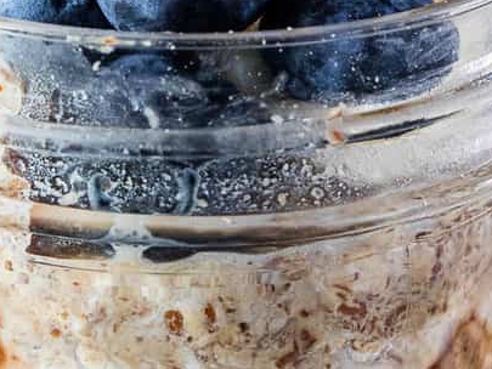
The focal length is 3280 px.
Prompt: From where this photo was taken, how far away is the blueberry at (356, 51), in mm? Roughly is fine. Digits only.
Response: 307

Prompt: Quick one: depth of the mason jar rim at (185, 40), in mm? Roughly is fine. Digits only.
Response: 304

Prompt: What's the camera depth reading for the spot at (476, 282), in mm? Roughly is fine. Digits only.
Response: 332

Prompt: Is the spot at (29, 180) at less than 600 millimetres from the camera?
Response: yes

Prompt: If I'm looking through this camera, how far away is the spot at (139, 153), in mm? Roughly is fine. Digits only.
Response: 308

